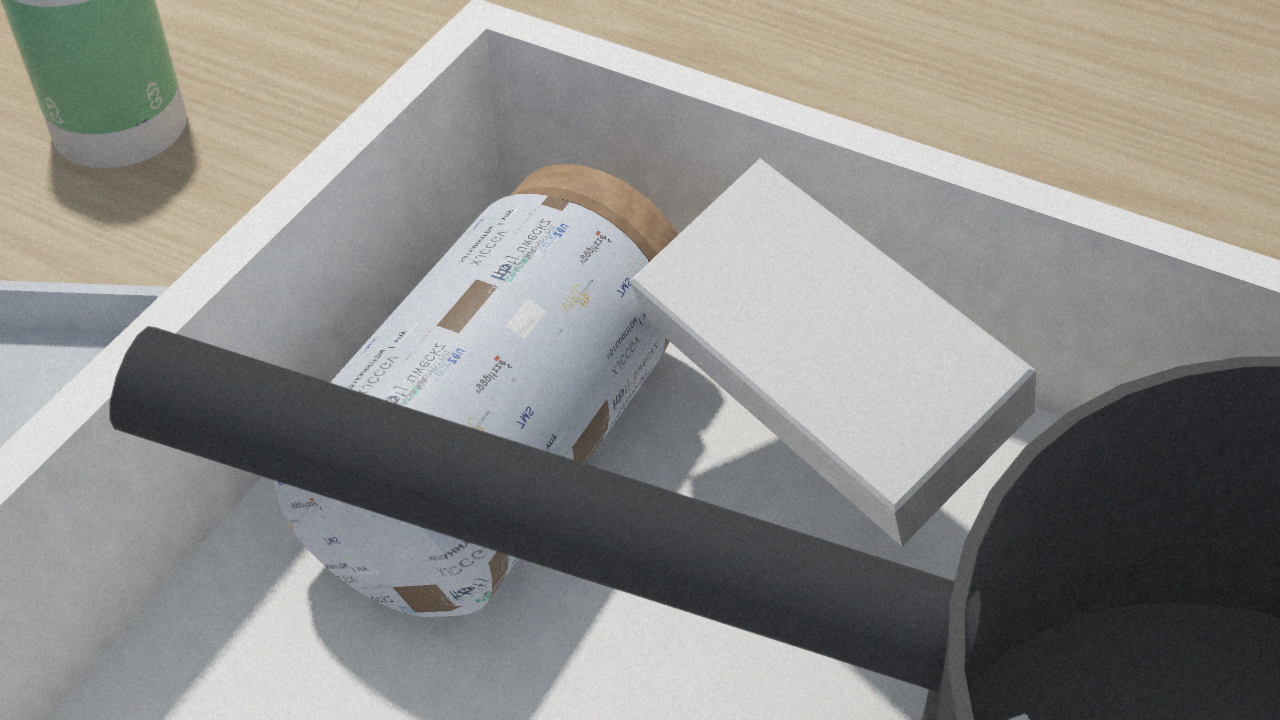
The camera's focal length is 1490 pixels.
the point at (404,475) camera range - 11.2 inches
estimated depth of the jar near (501,365) - 14.6 inches
the point at (3,568) vs the point at (963,17) farther - The point at (963,17)
the point at (975,486) range from camera - 16.7 inches
the point at (1156,21) depth (from camera) - 22.8 inches
the block near (836,349) observed depth - 14.2 inches
z offset the point at (1069,215) from the point at (630,491) - 4.1 inches
